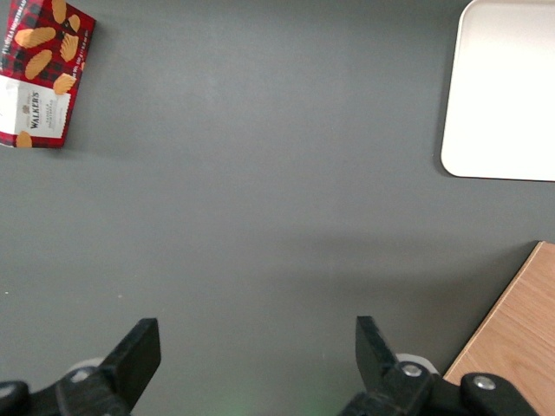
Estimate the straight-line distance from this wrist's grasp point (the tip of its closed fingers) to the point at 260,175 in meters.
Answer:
0.415

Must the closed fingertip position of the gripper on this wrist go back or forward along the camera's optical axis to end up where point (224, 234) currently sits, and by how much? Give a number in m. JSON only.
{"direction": "forward", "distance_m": 0.419}

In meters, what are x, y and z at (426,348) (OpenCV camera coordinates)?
(0.270, 0.252, 0.617)

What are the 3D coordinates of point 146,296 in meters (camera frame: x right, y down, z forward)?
(-0.243, 0.153, 0.610)

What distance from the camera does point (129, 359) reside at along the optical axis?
11.9 cm

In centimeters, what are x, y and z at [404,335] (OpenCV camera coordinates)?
(22.8, 22.6, 61.2)

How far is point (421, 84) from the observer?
529 mm

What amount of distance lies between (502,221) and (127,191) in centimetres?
64.1

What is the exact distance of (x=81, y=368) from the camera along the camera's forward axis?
0.107m

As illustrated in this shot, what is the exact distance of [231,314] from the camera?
2.009 feet

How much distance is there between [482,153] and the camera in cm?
54.6

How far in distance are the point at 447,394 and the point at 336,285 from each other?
50.6 cm

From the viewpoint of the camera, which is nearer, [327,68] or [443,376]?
[327,68]

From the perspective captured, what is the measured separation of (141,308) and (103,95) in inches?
14.70

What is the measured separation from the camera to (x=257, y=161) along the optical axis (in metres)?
0.557

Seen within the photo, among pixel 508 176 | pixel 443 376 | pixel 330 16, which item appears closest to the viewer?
pixel 330 16

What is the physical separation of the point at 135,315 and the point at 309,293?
32.2 cm

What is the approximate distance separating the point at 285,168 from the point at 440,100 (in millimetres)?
269

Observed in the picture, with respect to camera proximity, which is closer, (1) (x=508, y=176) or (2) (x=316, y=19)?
(2) (x=316, y=19)

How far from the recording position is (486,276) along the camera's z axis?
587 millimetres

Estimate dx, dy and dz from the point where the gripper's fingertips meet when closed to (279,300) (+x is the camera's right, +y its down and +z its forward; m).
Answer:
(0.012, 0.105, 0.441)

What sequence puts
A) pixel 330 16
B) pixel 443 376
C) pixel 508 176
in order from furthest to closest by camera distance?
pixel 443 376 → pixel 508 176 → pixel 330 16

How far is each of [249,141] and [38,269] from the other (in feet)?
1.469

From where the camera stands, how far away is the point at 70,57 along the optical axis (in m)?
0.507

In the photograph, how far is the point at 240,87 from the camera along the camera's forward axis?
0.535 meters

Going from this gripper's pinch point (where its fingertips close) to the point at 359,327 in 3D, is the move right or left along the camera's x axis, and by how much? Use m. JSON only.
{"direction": "right", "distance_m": 0.045}

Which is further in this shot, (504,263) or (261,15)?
(504,263)
